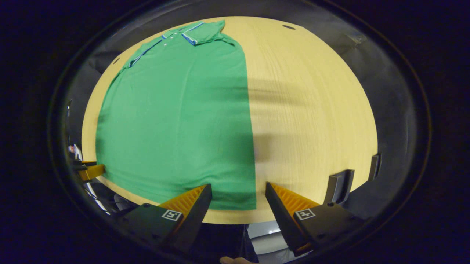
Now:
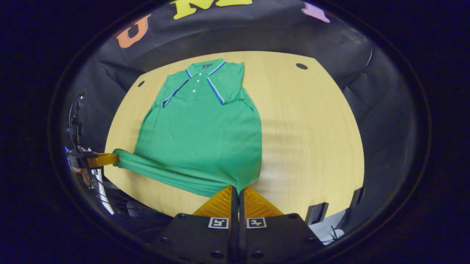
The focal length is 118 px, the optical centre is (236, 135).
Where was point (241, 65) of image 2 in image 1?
[221, 21]
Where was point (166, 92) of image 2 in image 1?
[136, 55]
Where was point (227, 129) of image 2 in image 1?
[197, 65]
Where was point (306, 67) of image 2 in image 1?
[294, 28]
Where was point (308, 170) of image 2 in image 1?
[322, 118]
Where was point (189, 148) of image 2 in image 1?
[145, 96]
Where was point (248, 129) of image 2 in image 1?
[226, 62]
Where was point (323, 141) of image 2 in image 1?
[329, 86]
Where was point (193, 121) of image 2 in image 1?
[157, 67]
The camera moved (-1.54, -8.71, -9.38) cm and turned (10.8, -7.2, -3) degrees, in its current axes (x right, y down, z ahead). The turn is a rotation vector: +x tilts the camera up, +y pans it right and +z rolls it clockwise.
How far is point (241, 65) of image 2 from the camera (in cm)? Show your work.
Match in image 1: (221, 21)
Lens distortion: too large to triangulate
Estimated depth ~ 37.6 cm
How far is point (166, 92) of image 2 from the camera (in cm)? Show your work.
Match in image 1: (136, 55)
Lens distortion: too large to triangulate
Estimated depth ~ 36.2 cm
